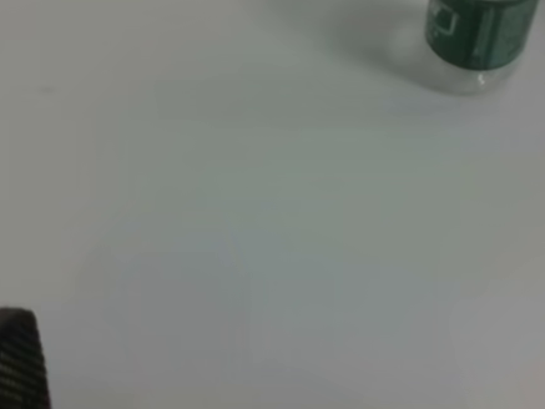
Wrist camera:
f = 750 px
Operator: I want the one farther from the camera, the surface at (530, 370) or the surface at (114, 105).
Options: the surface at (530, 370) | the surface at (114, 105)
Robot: the surface at (114, 105)
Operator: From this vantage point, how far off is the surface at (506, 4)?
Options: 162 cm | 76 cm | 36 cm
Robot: 36 cm
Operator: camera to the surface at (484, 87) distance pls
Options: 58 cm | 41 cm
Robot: 41 cm
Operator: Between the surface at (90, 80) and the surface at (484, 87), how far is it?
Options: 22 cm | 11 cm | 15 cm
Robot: 22 cm
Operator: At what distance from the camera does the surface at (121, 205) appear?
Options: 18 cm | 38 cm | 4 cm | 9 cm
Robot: 38 cm
